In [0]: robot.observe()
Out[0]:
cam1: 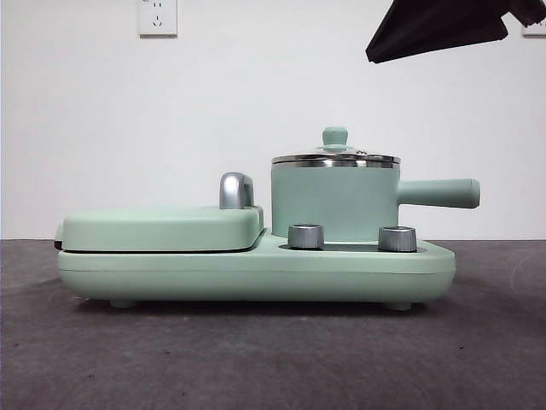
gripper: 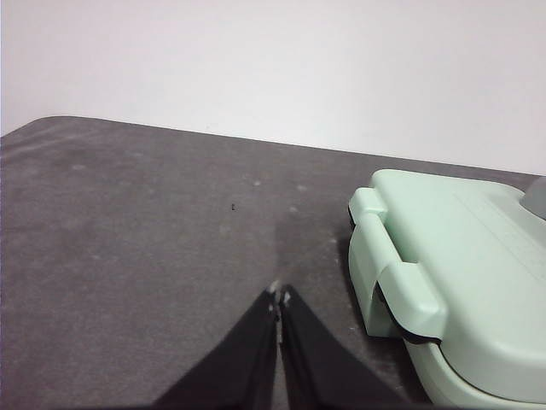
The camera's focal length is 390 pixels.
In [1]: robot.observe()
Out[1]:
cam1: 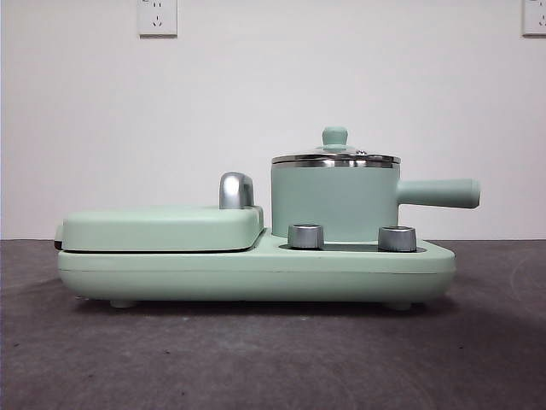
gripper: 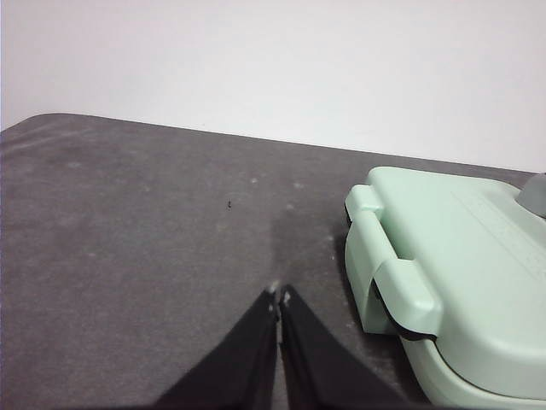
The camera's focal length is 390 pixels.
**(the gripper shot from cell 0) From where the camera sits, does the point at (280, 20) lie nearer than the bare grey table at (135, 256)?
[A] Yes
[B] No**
B

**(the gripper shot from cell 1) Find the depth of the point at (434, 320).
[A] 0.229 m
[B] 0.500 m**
A

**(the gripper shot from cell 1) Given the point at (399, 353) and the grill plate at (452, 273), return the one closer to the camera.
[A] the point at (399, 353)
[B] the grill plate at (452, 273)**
B

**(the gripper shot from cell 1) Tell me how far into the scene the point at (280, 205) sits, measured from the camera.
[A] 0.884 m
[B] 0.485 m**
B

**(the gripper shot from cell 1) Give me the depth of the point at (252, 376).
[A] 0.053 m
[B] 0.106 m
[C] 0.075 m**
C

